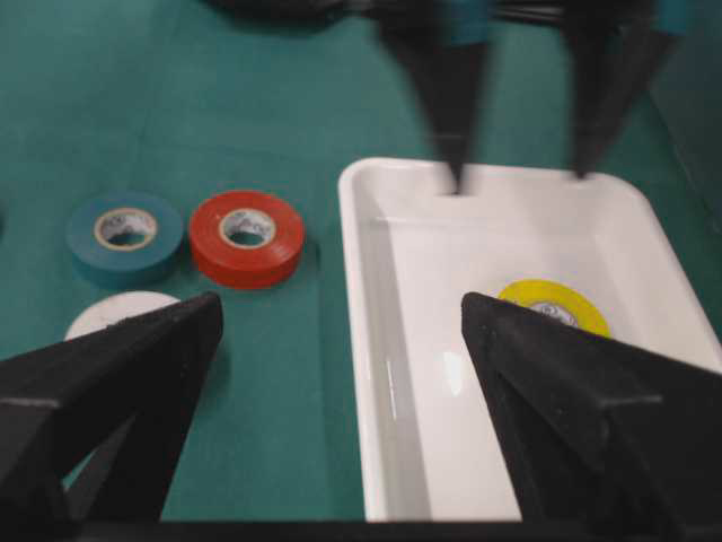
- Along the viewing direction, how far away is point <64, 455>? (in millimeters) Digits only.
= 89
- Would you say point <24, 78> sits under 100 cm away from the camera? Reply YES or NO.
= YES
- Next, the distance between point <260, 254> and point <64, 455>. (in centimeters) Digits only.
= 36.5
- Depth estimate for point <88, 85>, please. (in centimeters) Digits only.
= 56.2
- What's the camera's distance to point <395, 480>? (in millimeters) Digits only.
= 383
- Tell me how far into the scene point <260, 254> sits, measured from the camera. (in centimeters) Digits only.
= 45.1
